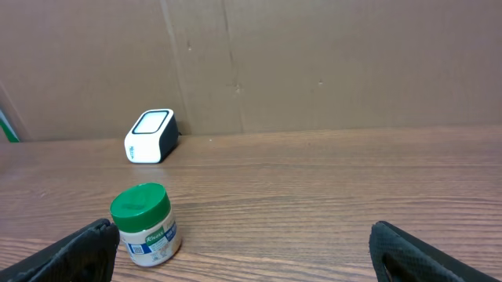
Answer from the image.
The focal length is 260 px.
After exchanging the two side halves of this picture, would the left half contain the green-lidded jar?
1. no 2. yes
1
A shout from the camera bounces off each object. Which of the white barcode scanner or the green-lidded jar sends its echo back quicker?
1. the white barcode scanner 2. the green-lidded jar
2
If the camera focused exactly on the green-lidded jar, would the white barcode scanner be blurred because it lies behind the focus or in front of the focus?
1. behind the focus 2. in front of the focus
1
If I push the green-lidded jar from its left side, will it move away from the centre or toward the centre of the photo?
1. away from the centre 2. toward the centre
2
